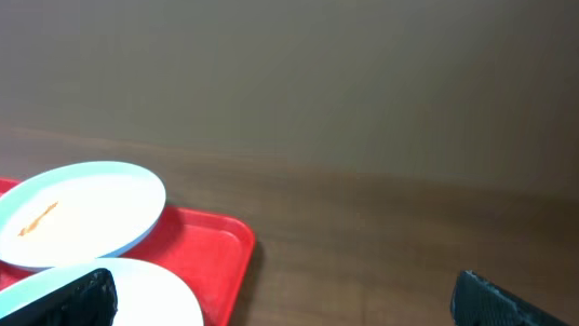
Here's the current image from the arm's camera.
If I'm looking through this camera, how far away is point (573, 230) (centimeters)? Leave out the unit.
51.8
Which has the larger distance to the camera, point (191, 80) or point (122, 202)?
point (191, 80)
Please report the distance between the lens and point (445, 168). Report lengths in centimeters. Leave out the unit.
60.8
